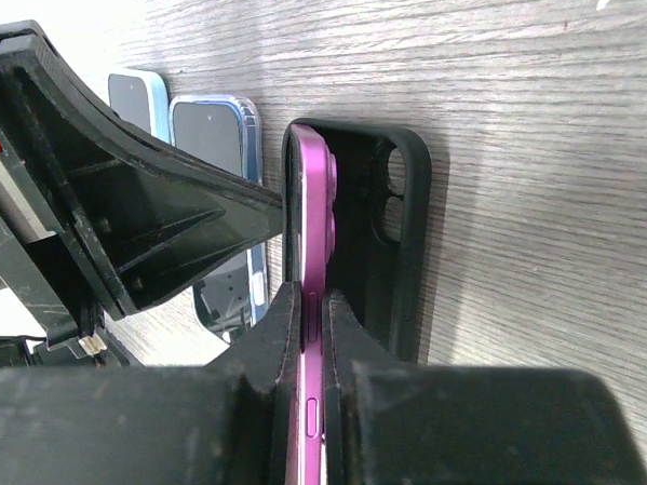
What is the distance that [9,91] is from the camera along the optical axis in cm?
11.0

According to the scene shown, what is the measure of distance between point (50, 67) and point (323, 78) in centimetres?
9.6

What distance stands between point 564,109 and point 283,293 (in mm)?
95

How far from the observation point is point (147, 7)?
259mm

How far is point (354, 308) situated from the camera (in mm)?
179

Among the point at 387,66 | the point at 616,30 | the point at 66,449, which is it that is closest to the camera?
the point at 66,449

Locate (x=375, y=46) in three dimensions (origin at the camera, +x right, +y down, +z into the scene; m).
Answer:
(0.019, -0.071, 0.153)

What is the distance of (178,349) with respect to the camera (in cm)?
35.2

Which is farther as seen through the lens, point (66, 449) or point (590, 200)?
point (590, 200)

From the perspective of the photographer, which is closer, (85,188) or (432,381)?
(432,381)

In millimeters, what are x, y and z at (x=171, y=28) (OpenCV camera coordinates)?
(-89, -125, 245)

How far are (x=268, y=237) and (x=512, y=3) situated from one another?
0.422 ft

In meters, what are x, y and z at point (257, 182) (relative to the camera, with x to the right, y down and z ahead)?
(-0.033, -0.030, 0.211)

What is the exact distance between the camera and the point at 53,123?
12.3cm

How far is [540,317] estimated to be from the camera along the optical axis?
13.3cm

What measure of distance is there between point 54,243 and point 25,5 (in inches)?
17.06

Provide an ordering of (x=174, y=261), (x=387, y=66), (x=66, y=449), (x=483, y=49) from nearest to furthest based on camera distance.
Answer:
(x=66, y=449)
(x=483, y=49)
(x=387, y=66)
(x=174, y=261)

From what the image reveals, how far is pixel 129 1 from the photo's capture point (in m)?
0.27

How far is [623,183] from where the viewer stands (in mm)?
110

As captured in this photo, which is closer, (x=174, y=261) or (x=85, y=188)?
(x=85, y=188)

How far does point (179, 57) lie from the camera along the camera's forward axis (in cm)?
24.6

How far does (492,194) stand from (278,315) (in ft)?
0.26

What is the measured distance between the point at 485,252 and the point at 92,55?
1.130 feet
